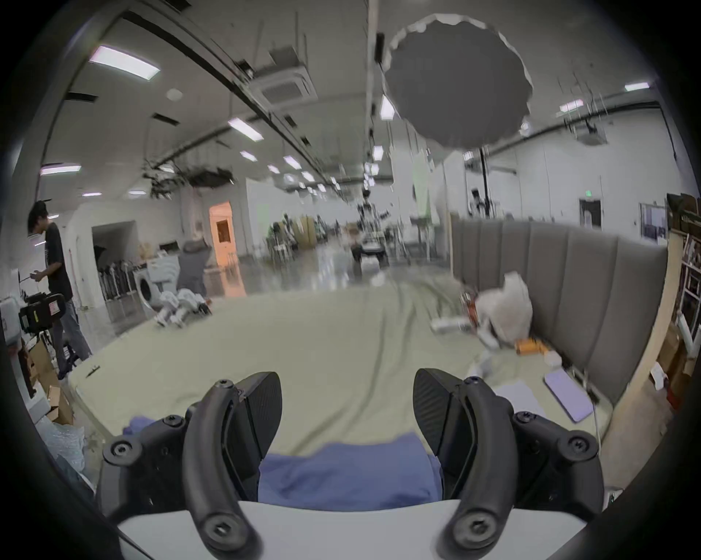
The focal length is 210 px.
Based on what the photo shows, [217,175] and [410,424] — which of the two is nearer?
[410,424]

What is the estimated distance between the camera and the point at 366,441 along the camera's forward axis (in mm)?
306

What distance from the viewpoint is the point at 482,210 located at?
13.083ft

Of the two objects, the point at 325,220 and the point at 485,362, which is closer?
the point at 485,362

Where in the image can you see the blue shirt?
[348, 473]

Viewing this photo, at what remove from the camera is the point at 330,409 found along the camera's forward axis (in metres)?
0.39

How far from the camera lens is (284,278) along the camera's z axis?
3.94m

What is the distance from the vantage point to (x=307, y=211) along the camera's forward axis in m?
7.57

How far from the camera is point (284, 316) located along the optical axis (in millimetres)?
892

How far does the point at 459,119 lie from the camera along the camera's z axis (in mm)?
814

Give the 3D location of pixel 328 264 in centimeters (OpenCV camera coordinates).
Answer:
(-52.5, -37.4, 469.2)

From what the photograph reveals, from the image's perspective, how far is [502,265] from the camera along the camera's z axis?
0.66 meters

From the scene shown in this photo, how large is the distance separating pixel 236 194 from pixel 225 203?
20.38 inches

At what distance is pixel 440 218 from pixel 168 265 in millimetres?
4447

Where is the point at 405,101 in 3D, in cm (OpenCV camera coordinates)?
(31.0, -101.7, 86.0)

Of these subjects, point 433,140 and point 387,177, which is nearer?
point 433,140

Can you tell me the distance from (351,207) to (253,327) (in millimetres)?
7177

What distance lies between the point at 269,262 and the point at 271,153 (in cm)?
420.6
